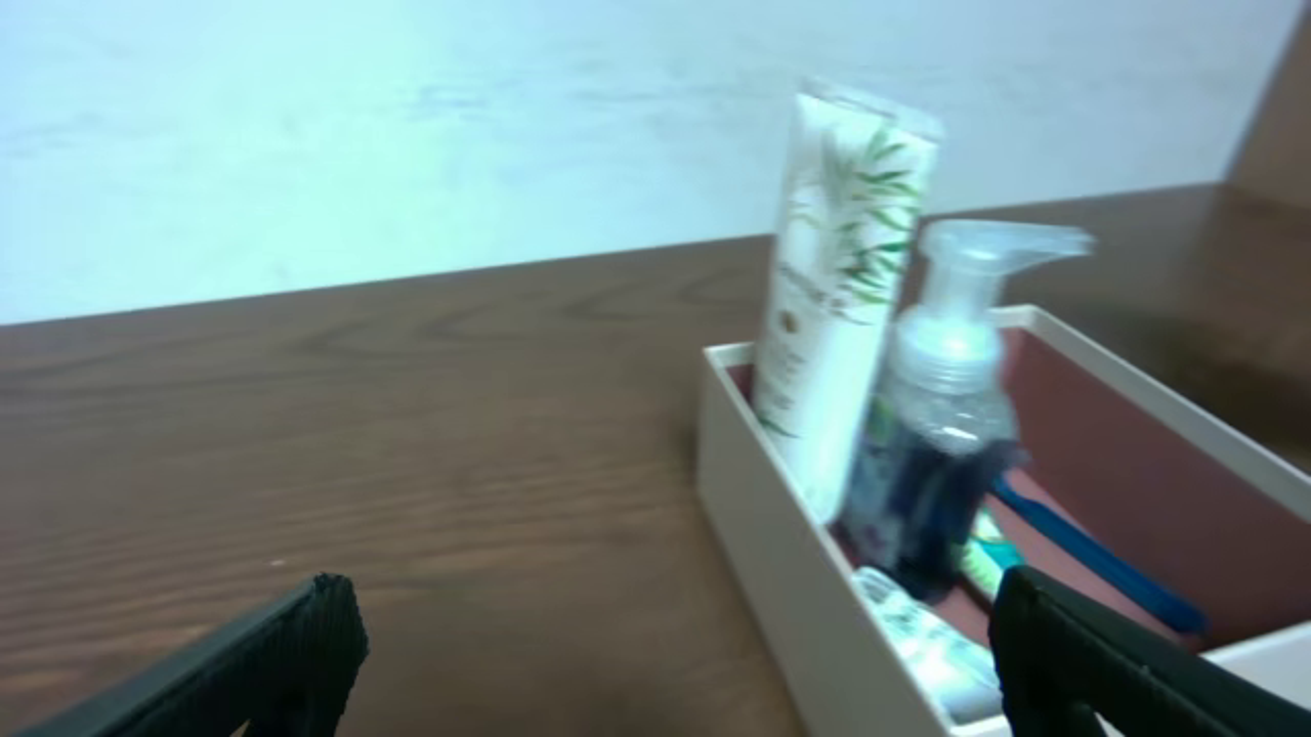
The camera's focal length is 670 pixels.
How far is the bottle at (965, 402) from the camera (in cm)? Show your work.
Actual size: about 5.2 cm
Edge pixels: (885, 376), (1013, 418)
Size in the image = sqrt((1013 - 885)^2 + (418 - 376)^2) = 135 px
Depth = focal length * actual size / size in the image = 670 * 5.2 / 135 = 25.8 cm
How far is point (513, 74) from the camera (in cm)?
51.9
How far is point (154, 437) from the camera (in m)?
0.393
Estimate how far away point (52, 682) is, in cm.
26.5
